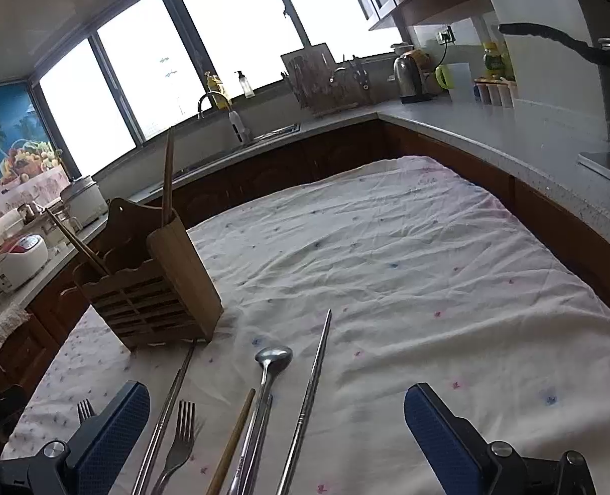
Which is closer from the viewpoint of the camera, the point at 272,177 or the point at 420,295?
the point at 420,295

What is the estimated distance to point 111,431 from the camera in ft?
0.22

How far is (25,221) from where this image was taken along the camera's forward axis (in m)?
1.29

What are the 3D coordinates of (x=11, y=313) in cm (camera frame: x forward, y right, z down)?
(68.7, -100.8, 18.2)

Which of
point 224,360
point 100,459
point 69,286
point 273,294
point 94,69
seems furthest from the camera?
point 94,69

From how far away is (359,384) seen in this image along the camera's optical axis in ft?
0.72

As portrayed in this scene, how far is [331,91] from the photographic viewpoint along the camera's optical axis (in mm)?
1497

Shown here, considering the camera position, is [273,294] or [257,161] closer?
[273,294]

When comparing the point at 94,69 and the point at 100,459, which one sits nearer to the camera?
the point at 100,459

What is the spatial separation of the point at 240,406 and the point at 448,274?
23.8 cm

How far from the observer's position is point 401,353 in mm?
229

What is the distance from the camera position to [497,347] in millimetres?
199

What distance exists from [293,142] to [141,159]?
1235mm

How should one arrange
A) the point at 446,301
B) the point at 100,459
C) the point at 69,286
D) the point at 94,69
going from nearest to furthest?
the point at 100,459, the point at 446,301, the point at 69,286, the point at 94,69

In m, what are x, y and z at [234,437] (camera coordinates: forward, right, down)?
(0.203, -0.053, 0.147)

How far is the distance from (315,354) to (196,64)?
2.05 metres

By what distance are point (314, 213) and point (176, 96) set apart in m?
1.81

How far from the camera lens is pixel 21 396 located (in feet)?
0.45

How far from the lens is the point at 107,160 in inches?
76.30

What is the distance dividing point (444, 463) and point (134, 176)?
230.8 cm

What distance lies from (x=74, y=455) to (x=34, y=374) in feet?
3.82

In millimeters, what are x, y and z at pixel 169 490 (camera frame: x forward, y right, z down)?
(167, -102, 186)

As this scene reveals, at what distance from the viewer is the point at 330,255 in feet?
1.31
